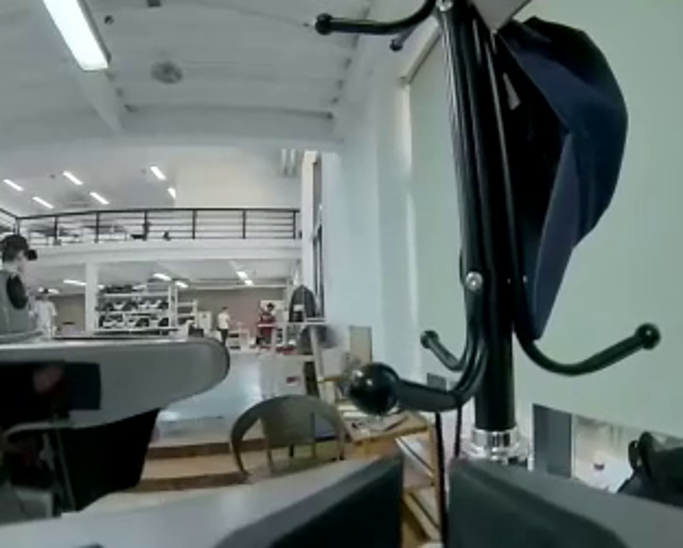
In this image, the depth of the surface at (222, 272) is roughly 3.983 meters.
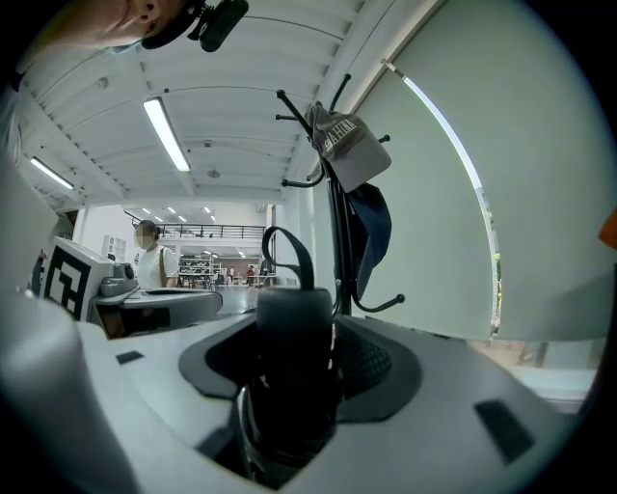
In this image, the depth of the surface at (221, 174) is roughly 2.308 meters.
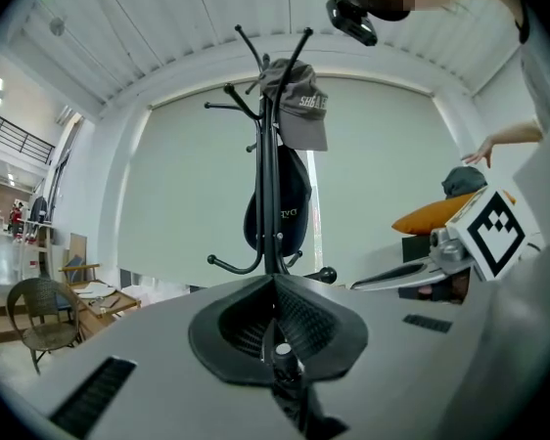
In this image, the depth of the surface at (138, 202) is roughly 1.016 meters.
